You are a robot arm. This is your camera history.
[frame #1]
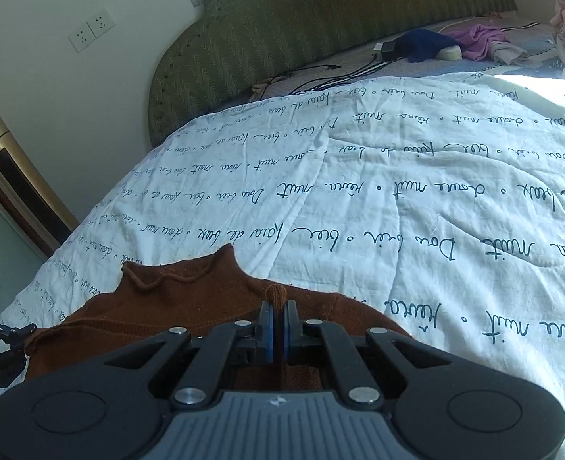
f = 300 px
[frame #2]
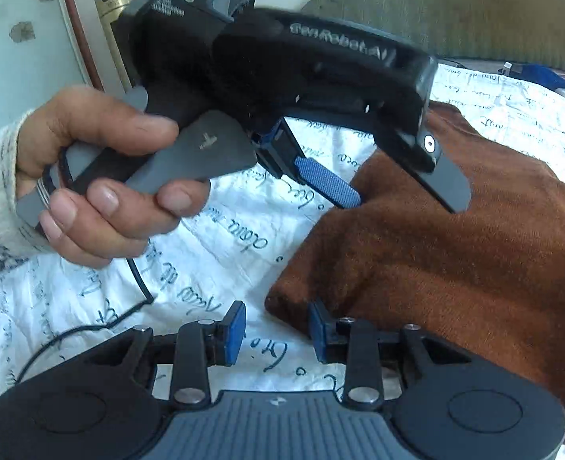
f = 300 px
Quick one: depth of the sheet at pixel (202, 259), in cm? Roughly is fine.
23
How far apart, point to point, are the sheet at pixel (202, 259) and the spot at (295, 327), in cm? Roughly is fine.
10
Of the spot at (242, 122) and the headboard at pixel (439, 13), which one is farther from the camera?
headboard at pixel (439, 13)
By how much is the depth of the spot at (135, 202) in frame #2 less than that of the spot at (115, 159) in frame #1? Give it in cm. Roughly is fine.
89
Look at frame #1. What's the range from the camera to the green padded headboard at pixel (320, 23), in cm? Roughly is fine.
91
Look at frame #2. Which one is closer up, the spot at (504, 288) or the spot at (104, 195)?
spot at (104, 195)
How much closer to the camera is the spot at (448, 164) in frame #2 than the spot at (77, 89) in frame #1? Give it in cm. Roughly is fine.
70
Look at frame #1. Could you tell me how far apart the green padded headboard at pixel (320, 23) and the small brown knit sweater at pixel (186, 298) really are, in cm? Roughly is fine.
107
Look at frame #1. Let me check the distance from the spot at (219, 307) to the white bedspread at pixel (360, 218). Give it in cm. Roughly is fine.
15
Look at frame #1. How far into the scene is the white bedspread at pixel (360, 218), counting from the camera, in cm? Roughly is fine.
26
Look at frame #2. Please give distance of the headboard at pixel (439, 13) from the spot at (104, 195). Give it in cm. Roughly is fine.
127
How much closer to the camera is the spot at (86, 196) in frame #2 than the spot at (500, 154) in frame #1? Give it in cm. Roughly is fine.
13
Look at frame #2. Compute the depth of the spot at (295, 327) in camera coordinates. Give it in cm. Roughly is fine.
16
